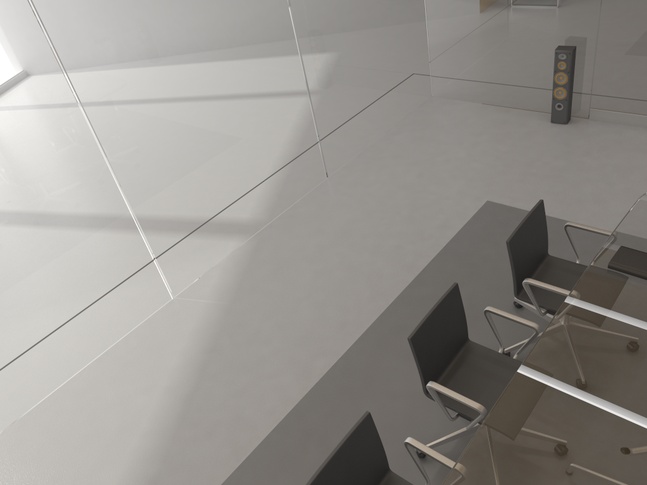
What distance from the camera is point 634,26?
180 inches

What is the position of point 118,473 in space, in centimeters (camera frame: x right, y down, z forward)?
(-117, 131, 319)

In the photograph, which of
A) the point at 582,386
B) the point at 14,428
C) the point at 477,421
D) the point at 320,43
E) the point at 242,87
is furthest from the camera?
the point at 320,43

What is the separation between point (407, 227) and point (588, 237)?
131 centimetres

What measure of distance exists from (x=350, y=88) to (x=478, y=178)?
4.77 ft

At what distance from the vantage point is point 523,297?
307 cm

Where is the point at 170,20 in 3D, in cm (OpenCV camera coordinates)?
(-100, -145, 367)

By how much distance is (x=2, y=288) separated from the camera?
334cm

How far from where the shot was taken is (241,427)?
3272 mm

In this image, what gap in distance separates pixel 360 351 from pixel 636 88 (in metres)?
3.44

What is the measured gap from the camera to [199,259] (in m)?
4.43

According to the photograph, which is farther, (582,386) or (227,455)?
(227,455)

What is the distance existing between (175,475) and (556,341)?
2.13m

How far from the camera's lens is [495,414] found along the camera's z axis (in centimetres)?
221

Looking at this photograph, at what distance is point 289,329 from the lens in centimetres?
383

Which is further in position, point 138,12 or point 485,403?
point 138,12

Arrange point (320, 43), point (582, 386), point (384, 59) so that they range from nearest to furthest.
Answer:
point (582, 386), point (320, 43), point (384, 59)

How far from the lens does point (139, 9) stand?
138 inches

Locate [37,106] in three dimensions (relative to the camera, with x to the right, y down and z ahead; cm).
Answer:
(-163, -78, 320)

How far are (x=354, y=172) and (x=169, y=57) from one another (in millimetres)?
2146

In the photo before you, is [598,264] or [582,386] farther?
[598,264]

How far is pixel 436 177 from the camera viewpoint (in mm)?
4984

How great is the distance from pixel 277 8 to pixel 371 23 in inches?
47.7
